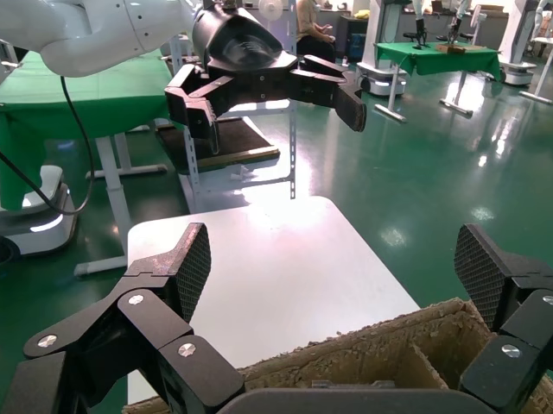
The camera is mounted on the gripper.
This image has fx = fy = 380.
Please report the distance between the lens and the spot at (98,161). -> Looks like 2.681 m.
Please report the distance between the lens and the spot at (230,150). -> Looks like 1.967 m.
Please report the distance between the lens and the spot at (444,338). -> Looks like 0.446 m.
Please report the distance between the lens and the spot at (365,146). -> Looks like 3.277 m.
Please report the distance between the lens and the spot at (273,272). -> Looks like 0.892 m.
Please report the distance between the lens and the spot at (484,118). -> Looks like 3.972 m.
